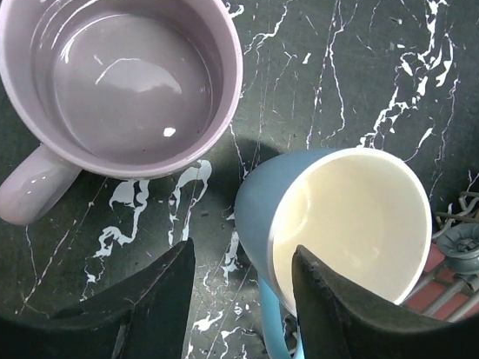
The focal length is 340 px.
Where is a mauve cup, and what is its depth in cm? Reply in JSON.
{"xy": [123, 81], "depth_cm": 20.5}
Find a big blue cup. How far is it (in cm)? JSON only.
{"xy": [353, 204], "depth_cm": 19.4}
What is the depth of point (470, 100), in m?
0.277
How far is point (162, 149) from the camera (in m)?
0.215
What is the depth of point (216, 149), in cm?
23.0
